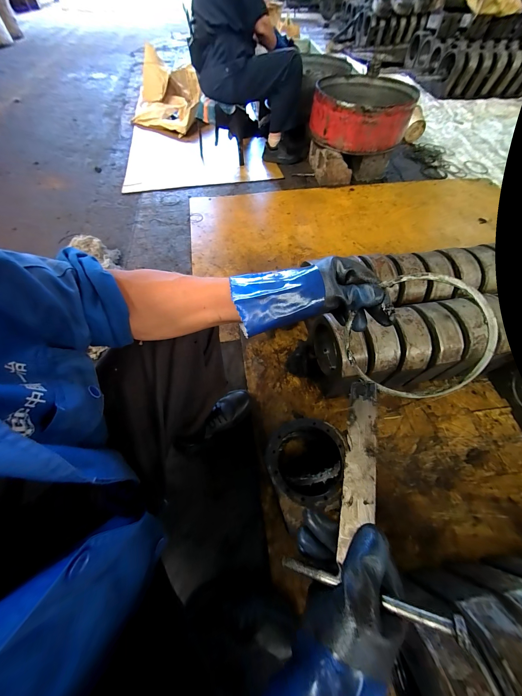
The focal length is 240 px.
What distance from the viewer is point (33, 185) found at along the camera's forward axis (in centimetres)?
162.4

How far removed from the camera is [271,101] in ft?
5.030

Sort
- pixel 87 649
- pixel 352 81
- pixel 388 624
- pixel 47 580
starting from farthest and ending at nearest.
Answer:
pixel 352 81, pixel 87 649, pixel 388 624, pixel 47 580

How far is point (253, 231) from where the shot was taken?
4.326ft

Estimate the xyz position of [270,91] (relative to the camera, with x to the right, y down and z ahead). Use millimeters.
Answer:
(59, -1591, 1477)

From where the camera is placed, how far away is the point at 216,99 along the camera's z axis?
5.130 ft

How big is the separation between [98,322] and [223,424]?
0.505 m

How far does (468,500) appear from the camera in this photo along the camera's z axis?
69.2 cm

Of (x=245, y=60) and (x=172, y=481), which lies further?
(x=245, y=60)

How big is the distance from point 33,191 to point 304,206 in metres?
1.825

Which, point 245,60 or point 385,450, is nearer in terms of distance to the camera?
point 385,450

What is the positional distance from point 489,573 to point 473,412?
0.467 metres

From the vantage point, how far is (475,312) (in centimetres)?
72.6

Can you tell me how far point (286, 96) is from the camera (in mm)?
1485

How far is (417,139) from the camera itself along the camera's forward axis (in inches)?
78.78

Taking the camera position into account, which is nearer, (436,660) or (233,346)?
(436,660)

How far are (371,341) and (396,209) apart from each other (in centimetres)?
127.5

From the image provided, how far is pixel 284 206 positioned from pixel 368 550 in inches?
64.45

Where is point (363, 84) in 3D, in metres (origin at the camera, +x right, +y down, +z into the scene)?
(0.693, -1.781, 1.605)

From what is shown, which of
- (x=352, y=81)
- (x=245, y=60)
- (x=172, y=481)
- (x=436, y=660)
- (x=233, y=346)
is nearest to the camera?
(x=436, y=660)

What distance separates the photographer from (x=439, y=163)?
1.849 metres

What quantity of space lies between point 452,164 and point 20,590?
2880 mm

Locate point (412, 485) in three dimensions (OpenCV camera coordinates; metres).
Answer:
(0.453, 0.412, 0.712)
